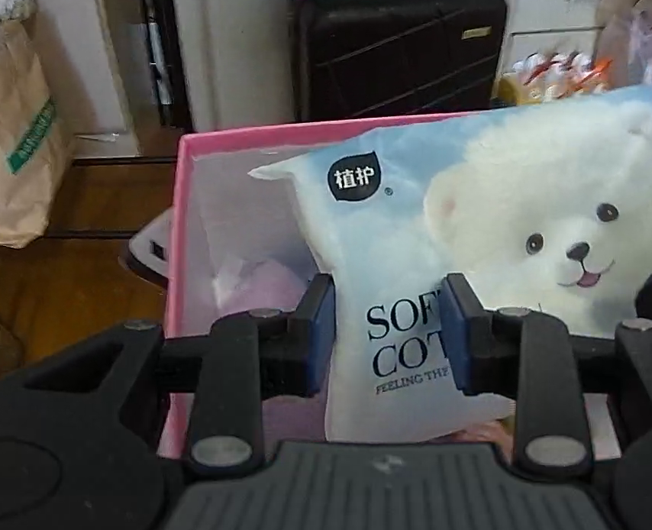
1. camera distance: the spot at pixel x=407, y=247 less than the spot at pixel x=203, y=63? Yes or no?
Yes
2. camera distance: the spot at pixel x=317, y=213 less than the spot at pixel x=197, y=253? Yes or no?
Yes
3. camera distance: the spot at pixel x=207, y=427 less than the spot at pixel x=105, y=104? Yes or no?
Yes
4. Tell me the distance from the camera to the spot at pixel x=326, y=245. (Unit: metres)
0.156
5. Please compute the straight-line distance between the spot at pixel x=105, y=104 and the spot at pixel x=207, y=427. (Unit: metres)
1.217
